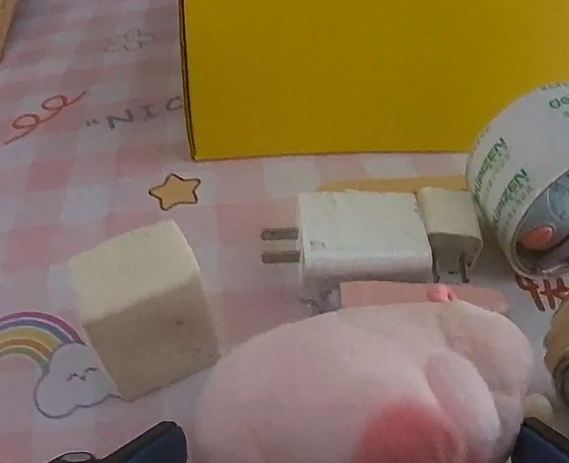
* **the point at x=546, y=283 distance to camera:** 9 inches.
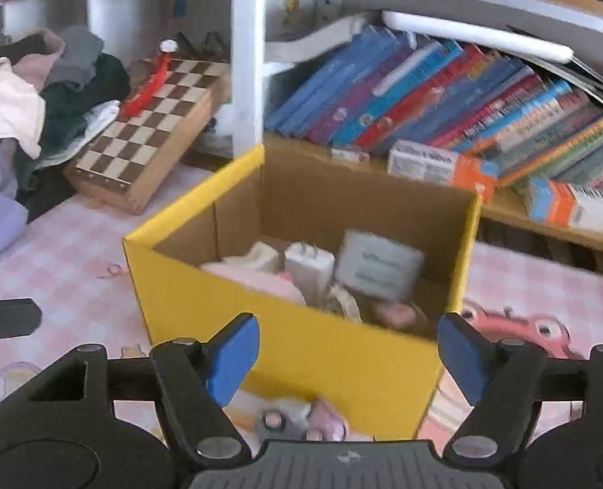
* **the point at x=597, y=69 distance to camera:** 21 inches.
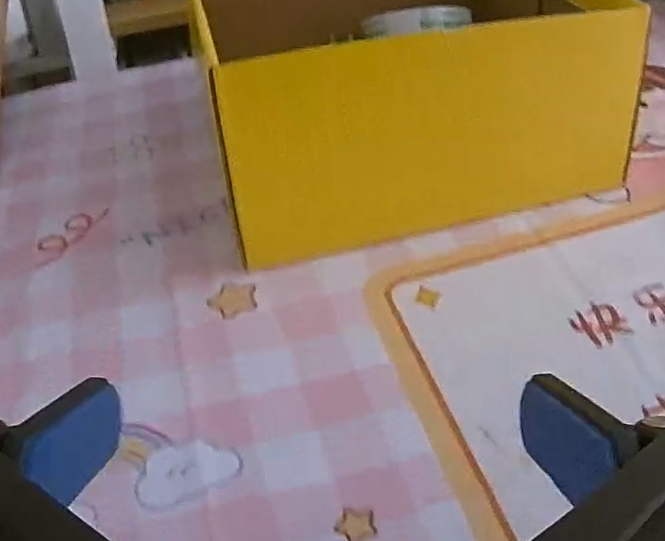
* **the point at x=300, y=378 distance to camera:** 12 inches.
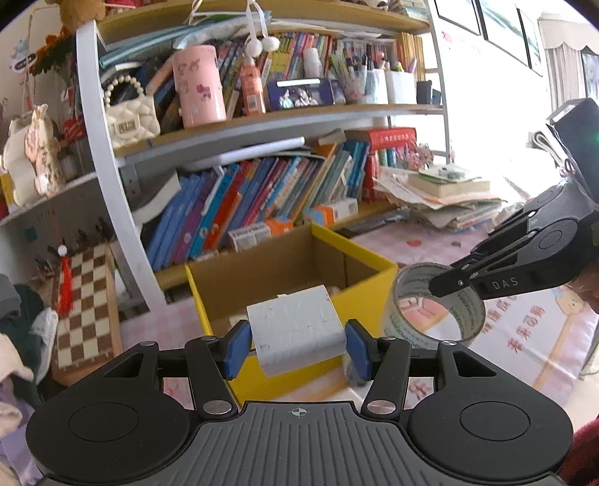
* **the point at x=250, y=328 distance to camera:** 6 inches.
